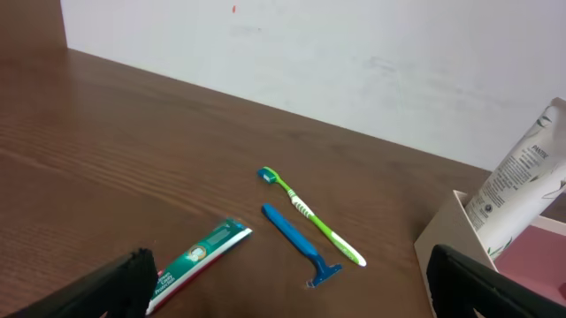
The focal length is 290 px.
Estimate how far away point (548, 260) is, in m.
0.329
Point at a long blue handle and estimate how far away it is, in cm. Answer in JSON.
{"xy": [303, 246], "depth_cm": 30.0}
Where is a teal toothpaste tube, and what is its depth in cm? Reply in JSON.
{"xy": [231, 232], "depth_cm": 29.6}
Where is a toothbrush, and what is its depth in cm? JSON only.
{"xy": [268, 175], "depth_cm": 39.7}
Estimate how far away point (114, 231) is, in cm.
27.7
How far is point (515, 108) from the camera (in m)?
0.543
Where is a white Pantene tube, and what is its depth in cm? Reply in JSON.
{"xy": [523, 185], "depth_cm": 25.1}
